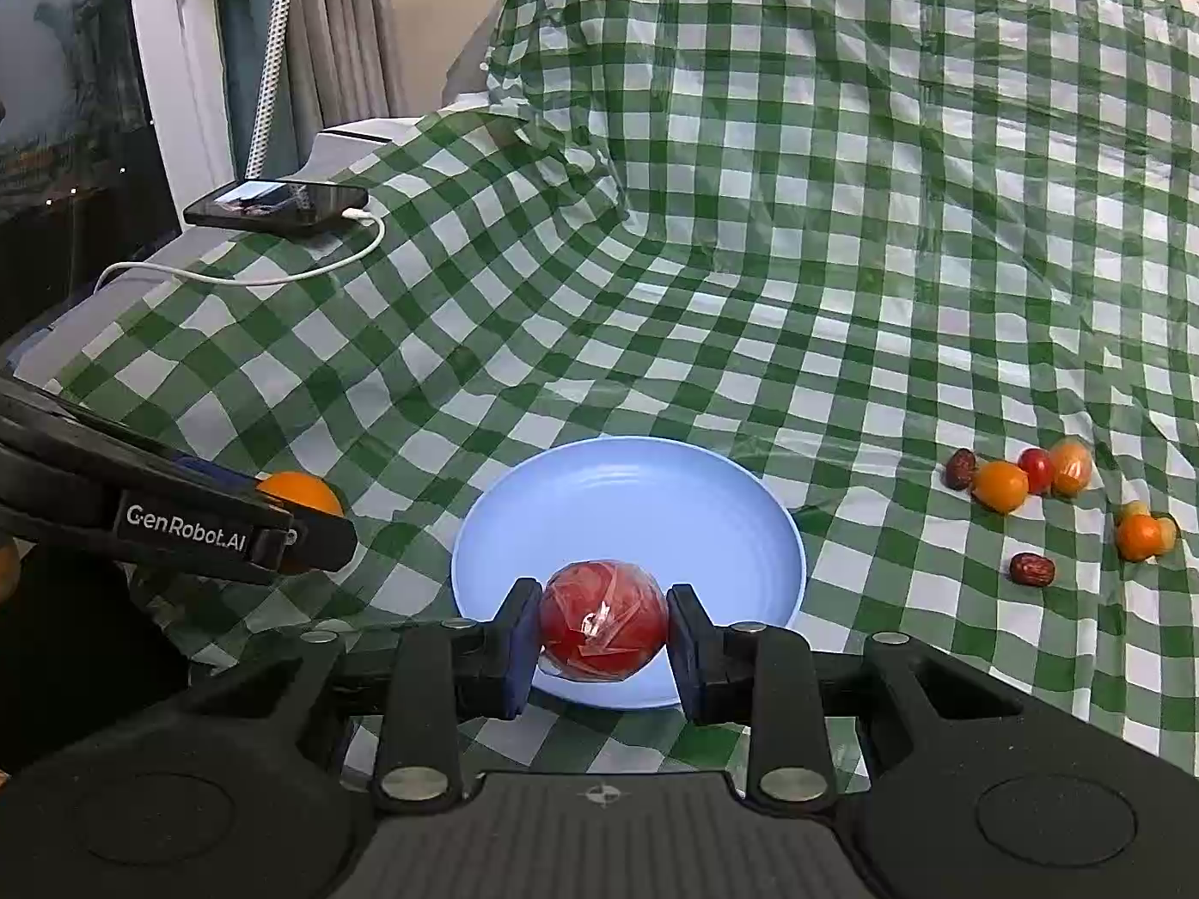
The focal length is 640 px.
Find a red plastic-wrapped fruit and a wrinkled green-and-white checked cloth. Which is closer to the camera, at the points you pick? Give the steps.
Red plastic-wrapped fruit: at (603, 614), depth ≈ 13.1 cm
Wrinkled green-and-white checked cloth: at (833, 198), depth ≈ 61.5 cm
Compare the depths: 13.1 < 61.5
Closer: red plastic-wrapped fruit
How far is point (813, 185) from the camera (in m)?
0.620
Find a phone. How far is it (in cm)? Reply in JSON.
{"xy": [274, 206], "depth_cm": 42.9}
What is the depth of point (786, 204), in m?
0.632
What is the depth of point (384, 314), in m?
0.458
